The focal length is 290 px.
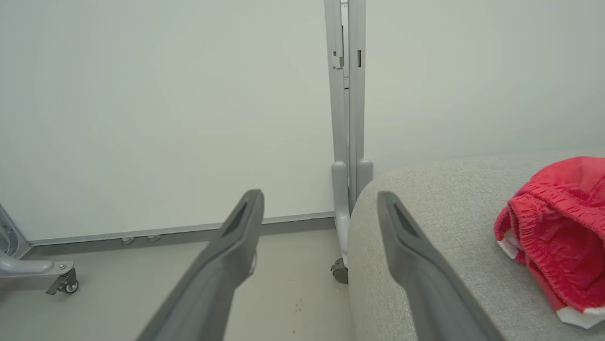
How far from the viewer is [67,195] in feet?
2.552

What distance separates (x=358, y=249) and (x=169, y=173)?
55.6 centimetres

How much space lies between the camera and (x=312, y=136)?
0.714 metres

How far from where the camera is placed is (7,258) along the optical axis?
737mm

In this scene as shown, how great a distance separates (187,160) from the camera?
737 mm

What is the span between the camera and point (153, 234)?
84.9 centimetres

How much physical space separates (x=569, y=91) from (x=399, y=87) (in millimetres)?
426

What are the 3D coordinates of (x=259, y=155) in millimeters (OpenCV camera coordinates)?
(-110, -39, 735)

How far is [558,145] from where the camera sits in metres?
0.732

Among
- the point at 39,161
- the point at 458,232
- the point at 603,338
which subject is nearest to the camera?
the point at 603,338

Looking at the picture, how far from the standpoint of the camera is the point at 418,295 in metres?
0.071

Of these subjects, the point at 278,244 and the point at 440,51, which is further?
the point at 278,244

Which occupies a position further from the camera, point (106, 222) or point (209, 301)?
point (106, 222)

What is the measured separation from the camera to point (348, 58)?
2.084 feet

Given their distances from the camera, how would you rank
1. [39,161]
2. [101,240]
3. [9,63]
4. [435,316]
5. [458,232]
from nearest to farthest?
[435,316] < [458,232] < [9,63] < [39,161] < [101,240]

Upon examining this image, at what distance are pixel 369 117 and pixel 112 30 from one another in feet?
1.930

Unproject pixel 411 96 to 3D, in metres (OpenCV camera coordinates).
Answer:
(0.257, -0.175, 0.669)

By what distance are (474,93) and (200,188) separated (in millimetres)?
730

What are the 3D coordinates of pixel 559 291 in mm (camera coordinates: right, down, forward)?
(195, 91, 204)

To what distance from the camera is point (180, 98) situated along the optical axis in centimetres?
66.4

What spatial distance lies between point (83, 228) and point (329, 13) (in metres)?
0.883

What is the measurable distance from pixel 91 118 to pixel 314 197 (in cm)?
58.1

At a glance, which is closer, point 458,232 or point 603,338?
point 603,338
